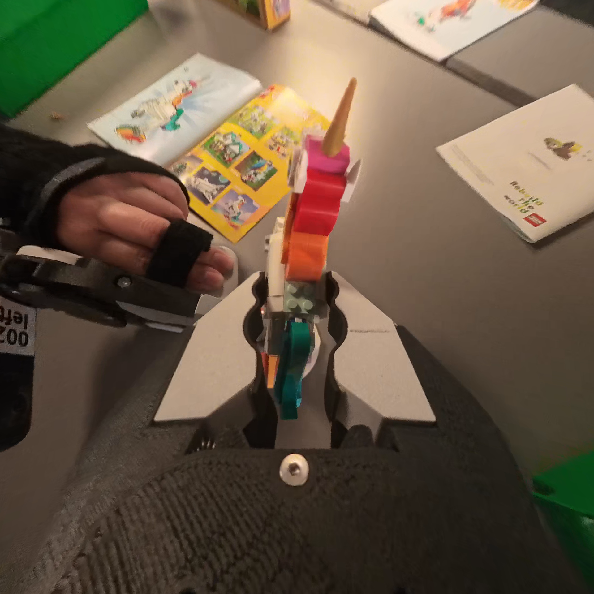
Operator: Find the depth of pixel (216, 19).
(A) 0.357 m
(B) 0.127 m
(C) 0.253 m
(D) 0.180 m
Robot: (A)
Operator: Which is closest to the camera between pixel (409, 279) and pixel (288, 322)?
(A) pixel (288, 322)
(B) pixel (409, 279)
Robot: (A)
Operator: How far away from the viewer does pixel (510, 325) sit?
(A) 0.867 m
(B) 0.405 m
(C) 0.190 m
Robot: (C)
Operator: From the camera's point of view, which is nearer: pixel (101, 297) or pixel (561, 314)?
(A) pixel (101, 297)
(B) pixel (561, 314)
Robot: (A)
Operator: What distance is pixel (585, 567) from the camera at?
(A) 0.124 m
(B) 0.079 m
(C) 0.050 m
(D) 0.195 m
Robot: (A)
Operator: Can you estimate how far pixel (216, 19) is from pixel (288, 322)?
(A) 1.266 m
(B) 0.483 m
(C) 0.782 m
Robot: (B)
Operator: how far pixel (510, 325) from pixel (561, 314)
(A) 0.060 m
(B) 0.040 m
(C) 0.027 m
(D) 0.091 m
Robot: (B)
